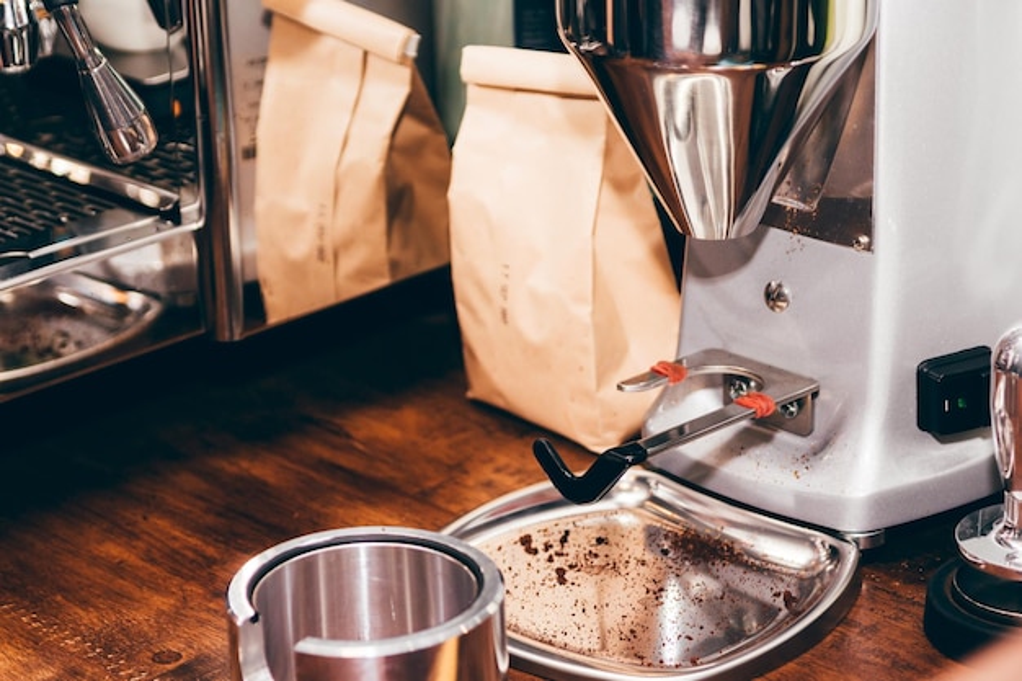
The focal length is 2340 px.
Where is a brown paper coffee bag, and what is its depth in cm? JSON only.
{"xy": [555, 249], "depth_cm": 134.8}
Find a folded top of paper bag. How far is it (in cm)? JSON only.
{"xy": [526, 71], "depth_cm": 133.2}
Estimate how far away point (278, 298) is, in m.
1.389
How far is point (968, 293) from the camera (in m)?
1.214
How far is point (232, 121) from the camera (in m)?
1.314
